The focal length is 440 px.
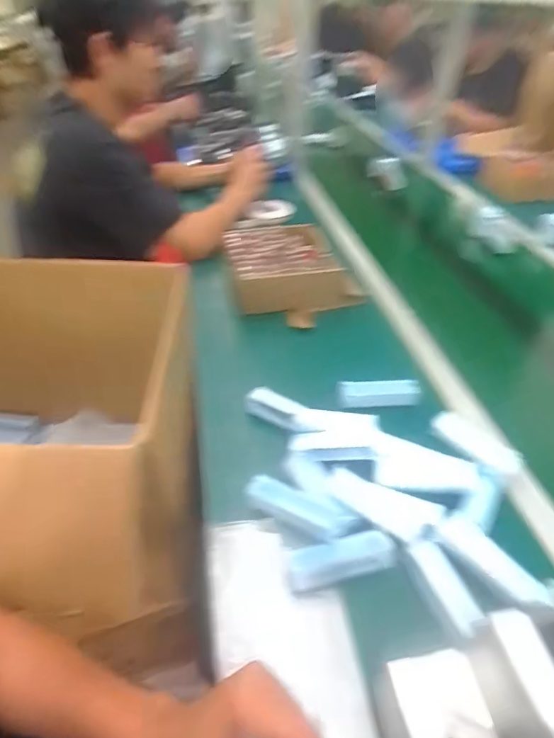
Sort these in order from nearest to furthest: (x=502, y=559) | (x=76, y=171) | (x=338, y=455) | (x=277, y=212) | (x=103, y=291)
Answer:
1. (x=502, y=559)
2. (x=338, y=455)
3. (x=103, y=291)
4. (x=76, y=171)
5. (x=277, y=212)

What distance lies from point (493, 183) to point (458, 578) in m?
1.223

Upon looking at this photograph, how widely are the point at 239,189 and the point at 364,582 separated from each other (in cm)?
102.7

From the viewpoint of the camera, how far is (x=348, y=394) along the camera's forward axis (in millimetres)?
594

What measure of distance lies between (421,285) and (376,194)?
0.454 m

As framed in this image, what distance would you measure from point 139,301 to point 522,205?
1.039m

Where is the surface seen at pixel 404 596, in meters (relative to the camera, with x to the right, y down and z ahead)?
(0.121, 0.215, 0.410)

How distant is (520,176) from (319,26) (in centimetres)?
131.6

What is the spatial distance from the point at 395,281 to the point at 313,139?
0.624 metres

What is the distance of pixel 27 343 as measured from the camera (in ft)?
2.487

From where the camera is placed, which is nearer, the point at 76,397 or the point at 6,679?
the point at 6,679

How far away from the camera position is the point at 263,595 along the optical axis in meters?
0.424

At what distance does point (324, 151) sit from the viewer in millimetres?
1625

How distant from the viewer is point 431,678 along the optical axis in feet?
1.008

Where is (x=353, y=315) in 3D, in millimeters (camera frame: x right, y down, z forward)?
(129, -90, 735)

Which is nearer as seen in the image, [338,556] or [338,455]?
[338,556]

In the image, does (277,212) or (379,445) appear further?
(277,212)

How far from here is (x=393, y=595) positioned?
1.349 ft

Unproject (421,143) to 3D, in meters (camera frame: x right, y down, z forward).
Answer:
(0.510, -0.798, 1.538)

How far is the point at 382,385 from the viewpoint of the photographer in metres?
0.595

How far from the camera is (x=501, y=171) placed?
1.273 meters

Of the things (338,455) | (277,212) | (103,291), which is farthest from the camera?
(277,212)

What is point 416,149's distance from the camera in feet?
5.207
